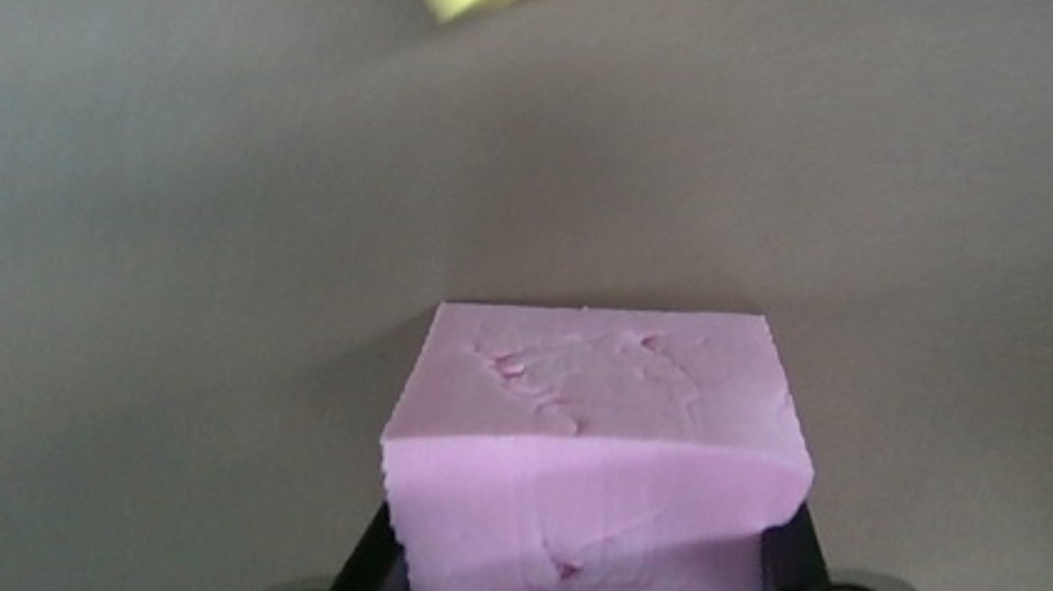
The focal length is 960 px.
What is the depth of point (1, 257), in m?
0.18
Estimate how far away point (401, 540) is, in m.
0.13
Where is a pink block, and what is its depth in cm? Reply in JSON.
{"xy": [589, 465], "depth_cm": 12.7}
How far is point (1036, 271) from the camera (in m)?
0.19
